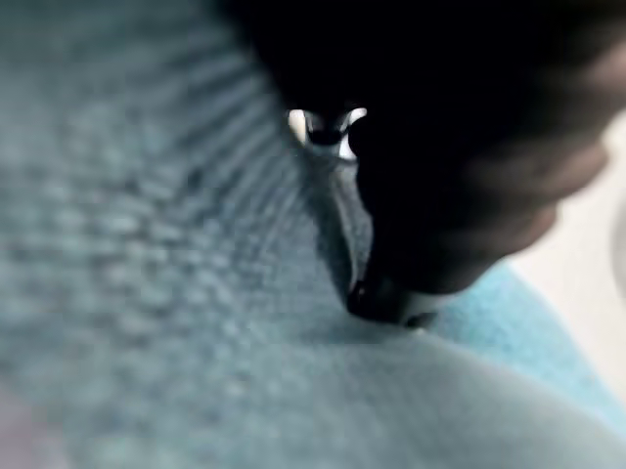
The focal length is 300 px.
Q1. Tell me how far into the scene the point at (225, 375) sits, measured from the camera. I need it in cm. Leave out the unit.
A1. 5.2

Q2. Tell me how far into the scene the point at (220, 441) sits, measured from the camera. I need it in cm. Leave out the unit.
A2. 4.6

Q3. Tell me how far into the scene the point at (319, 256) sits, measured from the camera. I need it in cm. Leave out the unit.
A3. 8.3

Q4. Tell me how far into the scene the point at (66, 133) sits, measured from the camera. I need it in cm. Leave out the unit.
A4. 4.2

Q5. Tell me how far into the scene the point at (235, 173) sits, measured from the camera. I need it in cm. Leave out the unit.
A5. 6.5

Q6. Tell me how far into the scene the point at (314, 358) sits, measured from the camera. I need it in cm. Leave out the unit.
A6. 6.5

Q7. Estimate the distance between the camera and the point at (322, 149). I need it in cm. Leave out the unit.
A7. 12.2

